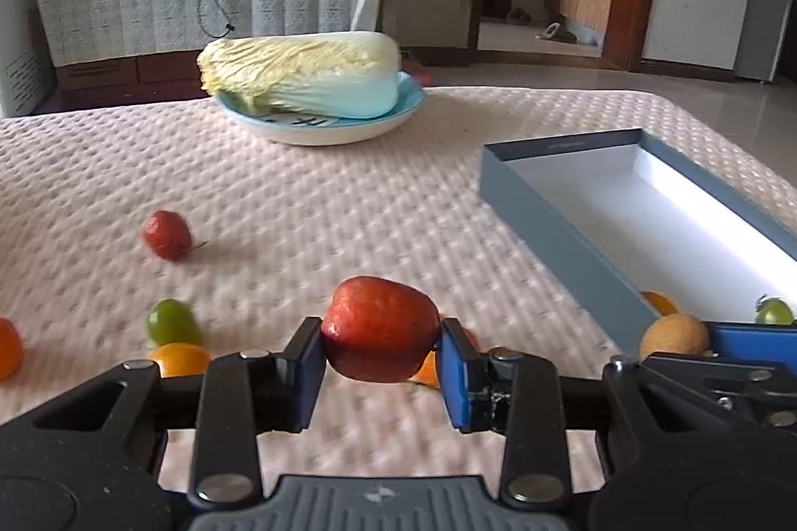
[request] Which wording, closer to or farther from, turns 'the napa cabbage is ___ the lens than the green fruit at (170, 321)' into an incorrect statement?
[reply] closer to
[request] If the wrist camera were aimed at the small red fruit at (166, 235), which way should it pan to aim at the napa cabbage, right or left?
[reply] right
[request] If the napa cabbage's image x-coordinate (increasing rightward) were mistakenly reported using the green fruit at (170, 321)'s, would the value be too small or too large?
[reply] too small
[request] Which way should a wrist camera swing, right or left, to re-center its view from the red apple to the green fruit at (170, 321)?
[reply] left
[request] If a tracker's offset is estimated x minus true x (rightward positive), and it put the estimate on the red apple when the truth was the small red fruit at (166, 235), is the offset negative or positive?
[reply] positive
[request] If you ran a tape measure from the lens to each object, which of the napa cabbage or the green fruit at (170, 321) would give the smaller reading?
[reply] the green fruit
